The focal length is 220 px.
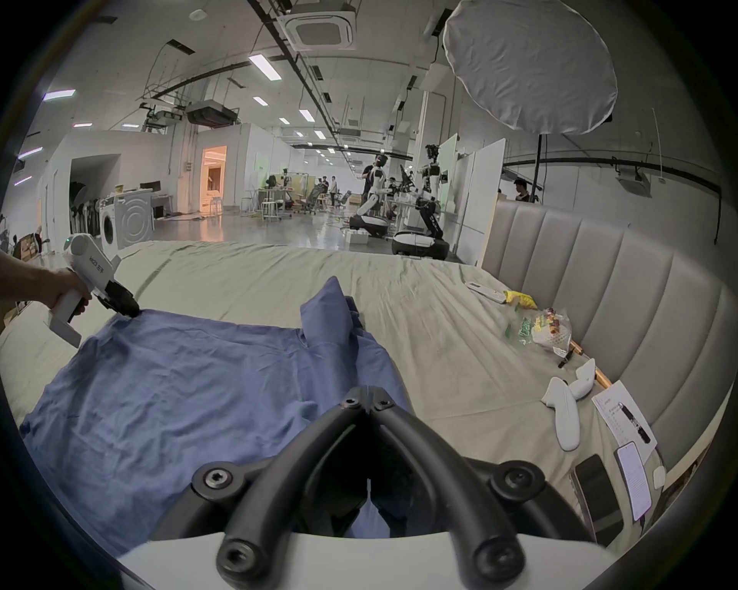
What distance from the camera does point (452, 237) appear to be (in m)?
3.44

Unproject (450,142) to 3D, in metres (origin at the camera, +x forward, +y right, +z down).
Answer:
(3.103, 1.445, -2.726)

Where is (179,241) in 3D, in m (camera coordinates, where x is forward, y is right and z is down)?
(0.795, -0.943, -0.267)

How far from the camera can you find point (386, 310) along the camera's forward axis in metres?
0.49

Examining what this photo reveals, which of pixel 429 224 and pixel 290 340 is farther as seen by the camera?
pixel 429 224

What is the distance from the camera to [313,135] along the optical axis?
19.371 feet

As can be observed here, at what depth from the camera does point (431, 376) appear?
313 millimetres

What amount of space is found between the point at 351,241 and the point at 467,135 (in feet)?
17.15

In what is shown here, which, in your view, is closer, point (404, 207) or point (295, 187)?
point (404, 207)

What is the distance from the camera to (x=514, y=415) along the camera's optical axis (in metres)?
0.24

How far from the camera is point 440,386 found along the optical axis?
11.60 inches

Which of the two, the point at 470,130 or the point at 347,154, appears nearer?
the point at 470,130

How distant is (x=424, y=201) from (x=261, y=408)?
8.458 feet

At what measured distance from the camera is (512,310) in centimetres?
55.8

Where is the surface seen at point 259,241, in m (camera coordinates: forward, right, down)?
(3.135, -1.746, -0.854)

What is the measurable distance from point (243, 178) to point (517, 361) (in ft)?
24.81

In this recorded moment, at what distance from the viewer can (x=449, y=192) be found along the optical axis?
3.32 metres

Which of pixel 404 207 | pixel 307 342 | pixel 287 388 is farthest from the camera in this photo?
pixel 404 207

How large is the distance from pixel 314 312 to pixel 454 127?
6.69 m

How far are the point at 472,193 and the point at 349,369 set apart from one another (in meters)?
3.31

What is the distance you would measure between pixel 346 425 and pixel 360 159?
24.628 feet

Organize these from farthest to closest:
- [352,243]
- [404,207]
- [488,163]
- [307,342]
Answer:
[404,207], [352,243], [488,163], [307,342]

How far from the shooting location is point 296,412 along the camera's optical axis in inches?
8.89
